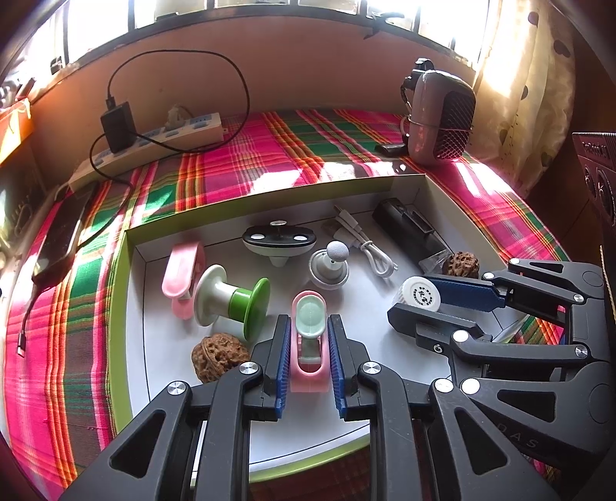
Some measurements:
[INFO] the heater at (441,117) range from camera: 0.205 m
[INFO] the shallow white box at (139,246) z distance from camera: 0.134 m
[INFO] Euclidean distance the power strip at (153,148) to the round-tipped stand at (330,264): 0.285 m
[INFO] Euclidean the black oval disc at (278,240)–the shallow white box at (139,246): 0.100 m
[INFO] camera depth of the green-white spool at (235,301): 0.109 m
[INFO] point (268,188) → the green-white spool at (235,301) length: 0.130 m
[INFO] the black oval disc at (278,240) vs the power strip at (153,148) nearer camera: the black oval disc
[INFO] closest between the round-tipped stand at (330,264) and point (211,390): point (211,390)
